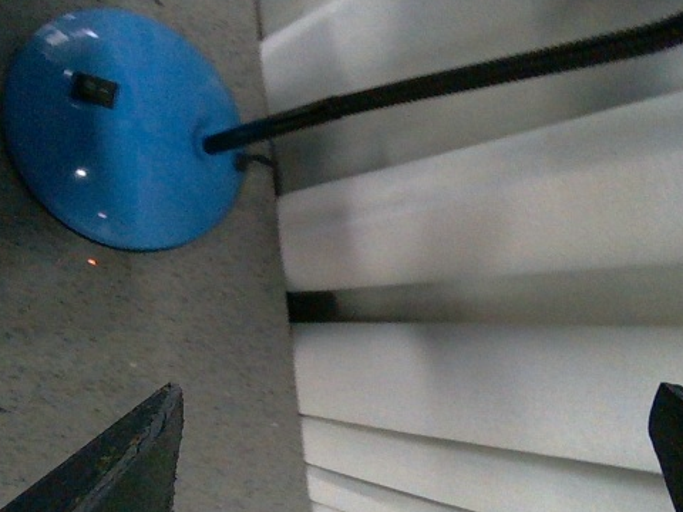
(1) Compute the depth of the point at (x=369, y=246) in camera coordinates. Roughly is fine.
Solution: around 35 centimeters
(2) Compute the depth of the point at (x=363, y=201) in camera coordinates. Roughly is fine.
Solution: around 35 centimeters
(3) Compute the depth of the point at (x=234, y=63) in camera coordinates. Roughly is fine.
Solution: around 40 centimeters
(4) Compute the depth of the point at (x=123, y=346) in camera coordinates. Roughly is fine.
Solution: around 33 centimeters
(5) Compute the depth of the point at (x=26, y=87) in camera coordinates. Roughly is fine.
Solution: around 30 centimeters
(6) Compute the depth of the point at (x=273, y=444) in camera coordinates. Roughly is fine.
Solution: around 39 centimeters
